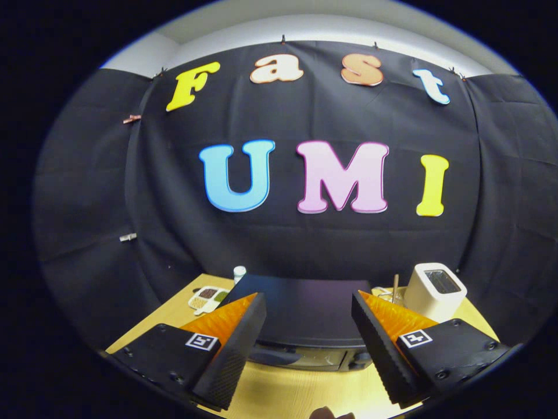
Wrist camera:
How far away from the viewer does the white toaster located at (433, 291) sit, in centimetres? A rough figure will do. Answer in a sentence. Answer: The image puts the white toaster located at (433, 291) at a depth of 33 centimeters.
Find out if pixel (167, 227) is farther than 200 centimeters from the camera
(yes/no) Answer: no
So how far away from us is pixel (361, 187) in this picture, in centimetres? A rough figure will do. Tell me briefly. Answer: Pixel (361, 187) sits 72 centimeters from the camera.
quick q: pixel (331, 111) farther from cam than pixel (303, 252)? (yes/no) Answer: no
